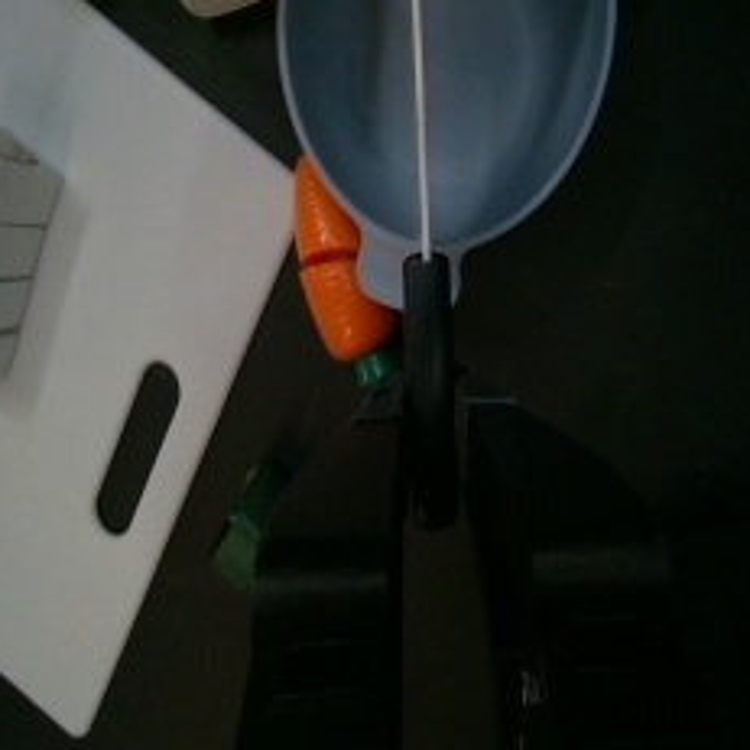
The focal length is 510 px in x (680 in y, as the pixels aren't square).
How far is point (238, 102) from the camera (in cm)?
24.2
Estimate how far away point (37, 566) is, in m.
0.282
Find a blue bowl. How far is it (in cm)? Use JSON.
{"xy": [508, 66], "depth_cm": 22.4}
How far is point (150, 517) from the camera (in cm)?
27.1
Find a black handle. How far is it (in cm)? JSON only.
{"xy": [420, 378], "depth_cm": 12.0}
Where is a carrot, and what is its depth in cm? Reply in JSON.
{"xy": [336, 287], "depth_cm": 22.1}
